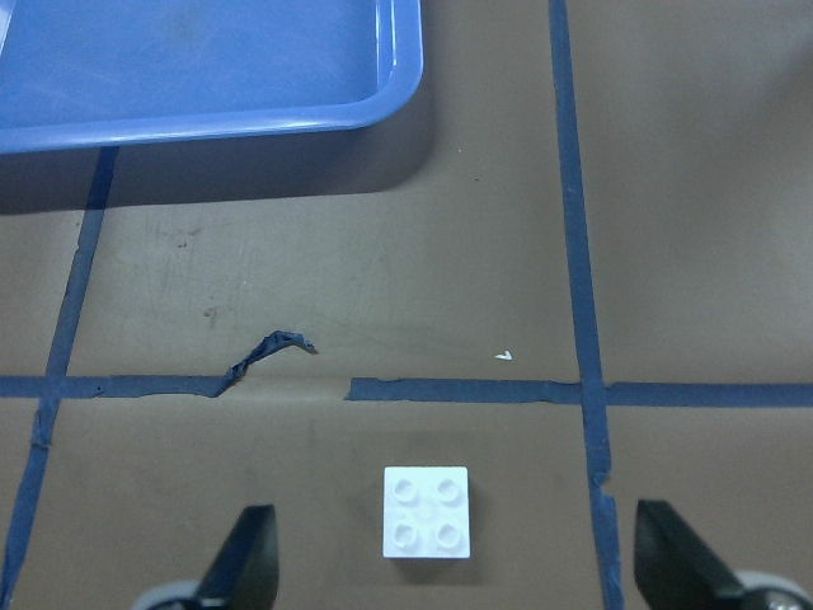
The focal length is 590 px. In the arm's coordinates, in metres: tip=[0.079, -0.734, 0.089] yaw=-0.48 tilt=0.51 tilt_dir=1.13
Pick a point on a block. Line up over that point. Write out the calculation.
Block: at (424, 498)
Where the gripper would land: (448, 527)
Gap right in the picture: about -0.009 m
Gap up in the picture: about 0.010 m
Picture right, in the arm's axes = (cos(yaw), sin(yaw)) = (cos(-0.48), sin(-0.48)) = (0.887, -0.462)
Picture up, in the arm's axes = (-sin(yaw), cos(yaw)) = (0.462, 0.887)
Move = gap right * picture right + gap up * picture up = -0.009 * (0.887, -0.462) + 0.010 * (0.462, 0.887) = (-0.003, 0.013) m
Target = tip + move = (0.079, -0.734) + (-0.003, 0.013) = (0.076, -0.721) m
Distance to move = sqrt((-0.003)^2 + 0.013^2) = 0.013 m
Lined up to begin with (within 0.02 m)? 0.013 < 0.02, so yes
